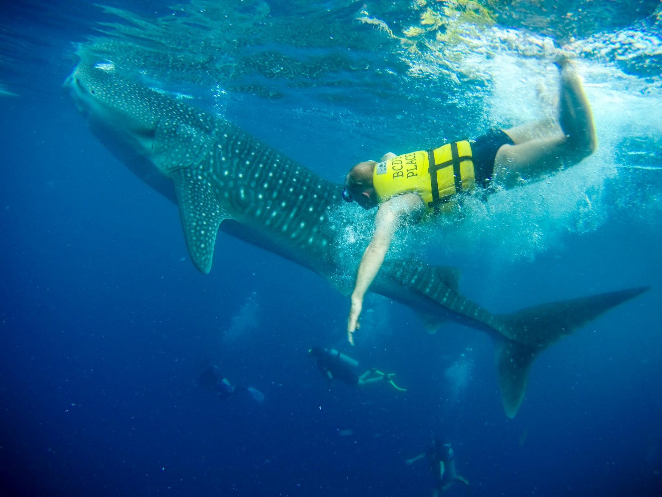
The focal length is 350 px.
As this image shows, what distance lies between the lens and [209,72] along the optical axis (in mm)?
16375

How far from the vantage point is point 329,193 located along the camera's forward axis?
6539 mm

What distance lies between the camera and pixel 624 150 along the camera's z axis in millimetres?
15625

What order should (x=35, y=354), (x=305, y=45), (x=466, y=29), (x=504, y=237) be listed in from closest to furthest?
1. (x=466, y=29)
2. (x=305, y=45)
3. (x=35, y=354)
4. (x=504, y=237)

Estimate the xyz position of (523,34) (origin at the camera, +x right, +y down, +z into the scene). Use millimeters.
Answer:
(4546, -5055, 8266)

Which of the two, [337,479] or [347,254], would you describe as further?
[337,479]

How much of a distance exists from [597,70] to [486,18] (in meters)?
3.61

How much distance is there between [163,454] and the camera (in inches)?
621

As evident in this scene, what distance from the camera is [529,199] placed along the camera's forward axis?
1034 inches

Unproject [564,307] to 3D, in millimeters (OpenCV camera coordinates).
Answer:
(4039, 1023, 6051)

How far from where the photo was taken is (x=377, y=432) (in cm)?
1722

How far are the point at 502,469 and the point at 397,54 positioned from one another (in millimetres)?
22701

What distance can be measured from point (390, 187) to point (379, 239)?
2.67ft

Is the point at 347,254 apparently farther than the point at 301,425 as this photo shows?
No

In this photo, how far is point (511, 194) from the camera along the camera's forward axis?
874 inches

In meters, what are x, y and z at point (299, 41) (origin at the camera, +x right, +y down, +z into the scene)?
(-1.05, -6.88, 11.62)

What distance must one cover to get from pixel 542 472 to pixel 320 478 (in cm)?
1601

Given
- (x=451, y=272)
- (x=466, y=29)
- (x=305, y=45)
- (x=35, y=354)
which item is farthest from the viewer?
(x=35, y=354)

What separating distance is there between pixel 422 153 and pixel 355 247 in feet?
9.43

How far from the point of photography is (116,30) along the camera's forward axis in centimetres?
1238

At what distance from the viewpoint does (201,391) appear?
65.7ft

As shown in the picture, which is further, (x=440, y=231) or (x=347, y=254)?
(x=440, y=231)

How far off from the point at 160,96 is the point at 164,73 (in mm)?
12752
